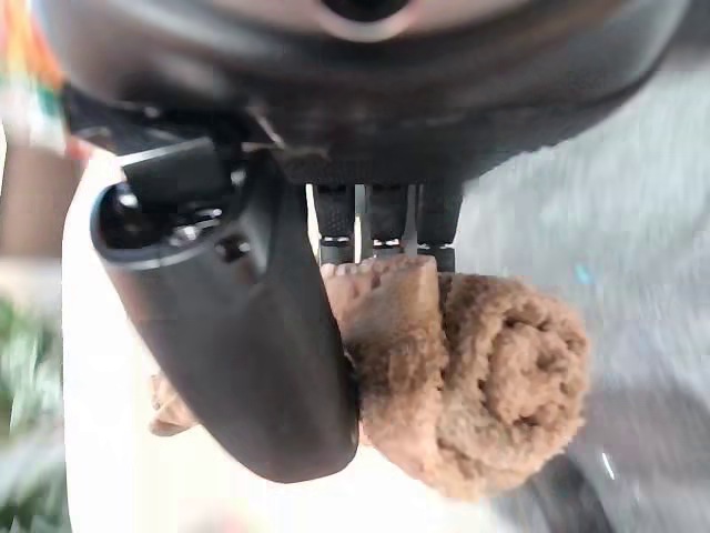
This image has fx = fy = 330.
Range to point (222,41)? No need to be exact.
Around 5 cm.
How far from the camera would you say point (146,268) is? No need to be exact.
Around 5 cm.
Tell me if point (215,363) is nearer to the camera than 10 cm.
Yes.
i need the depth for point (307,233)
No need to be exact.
Looks like 8 cm.
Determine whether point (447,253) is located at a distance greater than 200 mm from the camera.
No.
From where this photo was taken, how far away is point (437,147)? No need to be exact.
The depth is 6 cm.
